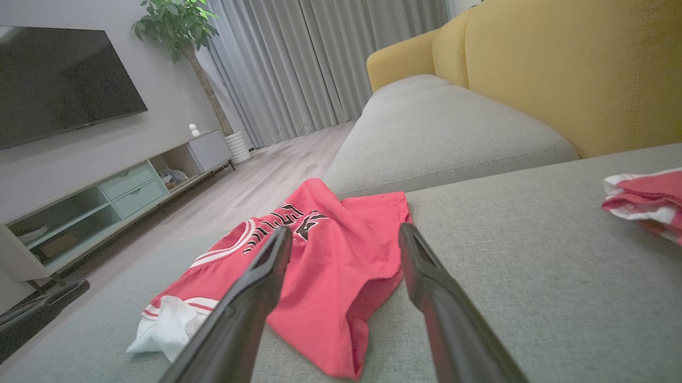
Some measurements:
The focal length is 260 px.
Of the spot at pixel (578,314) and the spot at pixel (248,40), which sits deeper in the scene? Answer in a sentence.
When the spot at pixel (578,314) and the spot at pixel (248,40) are compared by camera distance, the farther is the spot at pixel (248,40).
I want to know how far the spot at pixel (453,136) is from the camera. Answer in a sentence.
In this image, the depth of the spot at pixel (453,136) is roughly 0.596 m.
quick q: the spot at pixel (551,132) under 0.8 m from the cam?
Yes
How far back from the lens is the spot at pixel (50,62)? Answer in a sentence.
The spot at pixel (50,62) sits 1.716 m from the camera.
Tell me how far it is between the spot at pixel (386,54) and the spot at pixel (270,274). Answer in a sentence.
A straight line from the spot at pixel (386,54) to the spot at pixel (270,274) would be 2.799 m long.
